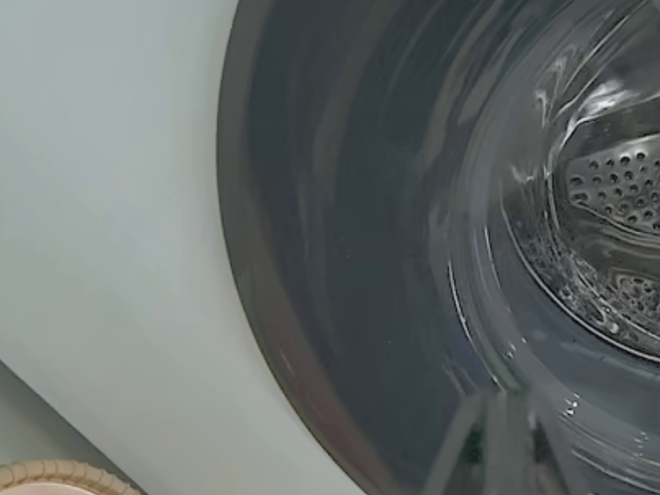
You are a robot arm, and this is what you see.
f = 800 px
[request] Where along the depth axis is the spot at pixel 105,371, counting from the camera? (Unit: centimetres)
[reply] Roughly 53.4 cm.
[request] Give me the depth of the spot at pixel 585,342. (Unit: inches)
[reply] It's 16.8 in away.
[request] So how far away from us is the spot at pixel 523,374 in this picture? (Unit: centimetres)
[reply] Roughly 41.7 cm.
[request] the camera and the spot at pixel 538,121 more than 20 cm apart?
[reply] yes
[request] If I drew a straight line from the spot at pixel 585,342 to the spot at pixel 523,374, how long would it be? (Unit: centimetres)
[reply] The distance is about 4.3 cm.
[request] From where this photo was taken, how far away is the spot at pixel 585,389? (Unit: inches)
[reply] Approximately 16.8 in.
